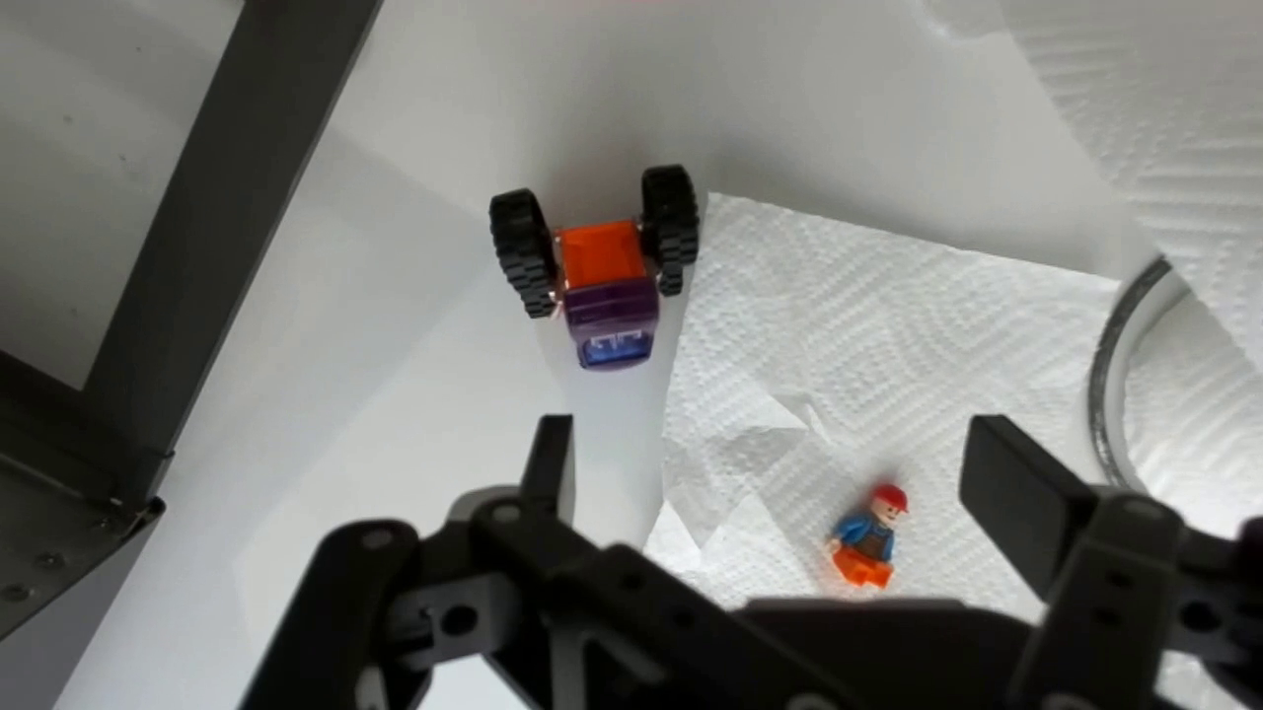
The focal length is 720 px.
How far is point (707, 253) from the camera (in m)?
0.24
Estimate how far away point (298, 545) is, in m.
0.25
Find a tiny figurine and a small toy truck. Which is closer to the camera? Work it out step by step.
Tiny figurine: pixel (861, 543), depth ≈ 25.9 cm
Small toy truck: pixel (594, 269), depth ≈ 18.8 cm
Comparison: 18.8 < 25.9
Closer: small toy truck
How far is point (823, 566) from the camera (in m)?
0.27
